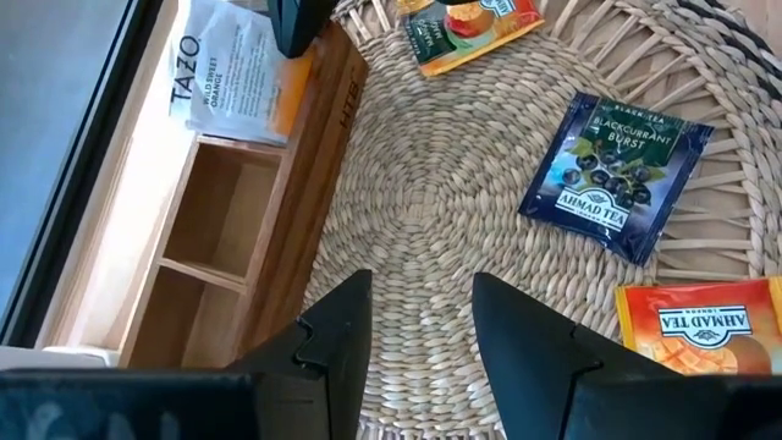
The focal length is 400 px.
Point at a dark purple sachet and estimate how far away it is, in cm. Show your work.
Position in the image: (617, 177)
Edge pixels: (583, 233), (645, 110)
Size in pixels = √((645 − 583)² + (233 − 110)²) = 138 px
Actual size ≈ 7.1 cm
Depth = focal length × actual size ÷ size in pixels = 400 × 7.1 ÷ 138 = 20.6 cm
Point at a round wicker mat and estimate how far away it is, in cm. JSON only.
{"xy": [441, 209], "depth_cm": 22.7}
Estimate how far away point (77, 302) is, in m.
0.320
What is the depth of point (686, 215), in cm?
18.6
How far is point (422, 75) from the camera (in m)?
0.250
